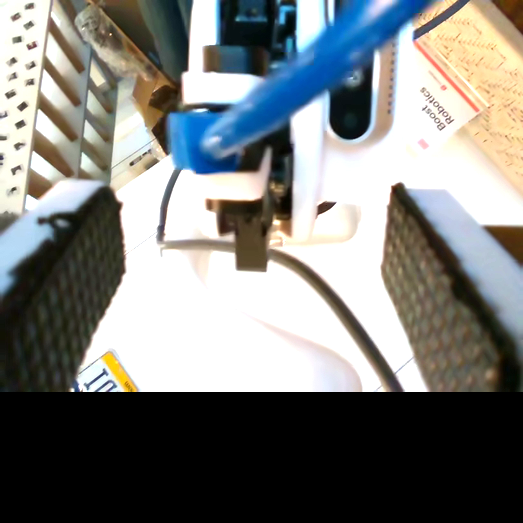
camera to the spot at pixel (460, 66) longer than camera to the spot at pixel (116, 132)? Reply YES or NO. NO
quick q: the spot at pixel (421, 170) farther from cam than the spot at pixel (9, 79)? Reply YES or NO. NO
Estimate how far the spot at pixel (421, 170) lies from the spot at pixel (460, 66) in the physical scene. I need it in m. 0.30 m
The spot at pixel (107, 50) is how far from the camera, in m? 2.50 m
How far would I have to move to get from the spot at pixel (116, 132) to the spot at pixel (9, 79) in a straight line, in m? 0.82 m
